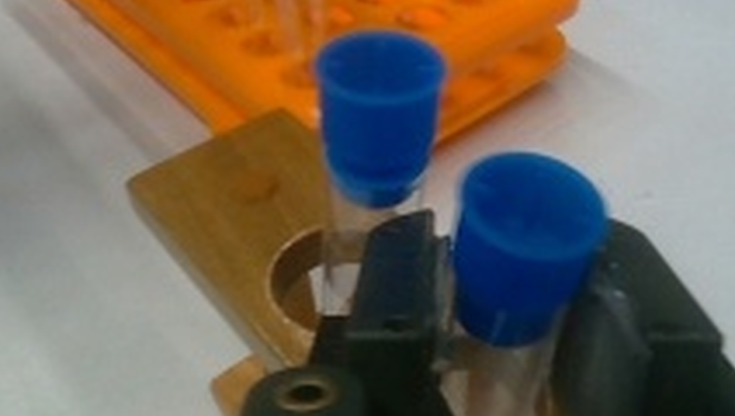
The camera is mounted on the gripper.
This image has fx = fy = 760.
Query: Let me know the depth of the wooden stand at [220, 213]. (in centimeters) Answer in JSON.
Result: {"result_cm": 13.5}
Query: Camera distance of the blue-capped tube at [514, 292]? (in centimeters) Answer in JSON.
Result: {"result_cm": 7.2}
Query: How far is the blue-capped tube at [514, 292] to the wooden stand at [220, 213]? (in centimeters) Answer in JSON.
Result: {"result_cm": 7.5}
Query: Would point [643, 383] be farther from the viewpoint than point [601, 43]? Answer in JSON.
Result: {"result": false}
